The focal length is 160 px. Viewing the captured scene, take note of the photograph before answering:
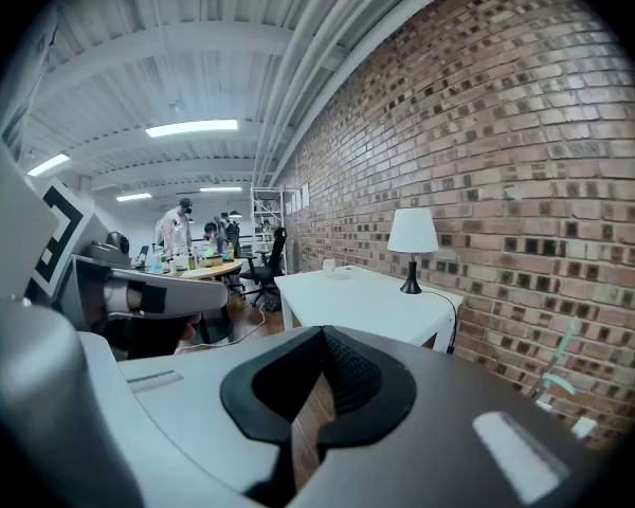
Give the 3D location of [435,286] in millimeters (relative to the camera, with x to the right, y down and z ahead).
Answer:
(534, 150, 616)

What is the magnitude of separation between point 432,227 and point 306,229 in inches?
64.00

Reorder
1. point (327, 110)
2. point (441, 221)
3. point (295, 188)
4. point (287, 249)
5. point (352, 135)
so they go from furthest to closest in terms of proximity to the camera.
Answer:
point (287, 249)
point (295, 188)
point (327, 110)
point (352, 135)
point (441, 221)

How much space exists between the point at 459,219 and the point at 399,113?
647 mm

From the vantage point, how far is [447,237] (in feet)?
1.81

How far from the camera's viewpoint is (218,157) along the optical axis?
308.4cm

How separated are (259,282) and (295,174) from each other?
171.0 cm

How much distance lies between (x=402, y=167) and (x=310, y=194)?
1.25 meters

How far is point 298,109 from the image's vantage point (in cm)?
179.5

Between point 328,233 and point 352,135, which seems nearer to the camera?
point 352,135

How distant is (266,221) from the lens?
316.2cm

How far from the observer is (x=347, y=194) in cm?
115.7

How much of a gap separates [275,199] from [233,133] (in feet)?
5.40

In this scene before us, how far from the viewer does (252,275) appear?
83.09 inches

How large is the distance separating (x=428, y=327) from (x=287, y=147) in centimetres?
322.1

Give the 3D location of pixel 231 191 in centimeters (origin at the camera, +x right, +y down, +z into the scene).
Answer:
(-249.4, -179.9, 409.7)

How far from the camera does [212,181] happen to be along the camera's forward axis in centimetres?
403.8

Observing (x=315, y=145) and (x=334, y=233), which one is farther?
(x=315, y=145)

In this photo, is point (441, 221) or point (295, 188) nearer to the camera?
point (441, 221)

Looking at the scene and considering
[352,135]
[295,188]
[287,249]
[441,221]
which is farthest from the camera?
[287,249]

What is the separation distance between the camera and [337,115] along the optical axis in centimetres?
112.9

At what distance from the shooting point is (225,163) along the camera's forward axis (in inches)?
128.75

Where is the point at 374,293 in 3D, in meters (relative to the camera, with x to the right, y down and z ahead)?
(0.244, 0.173, 0.656)
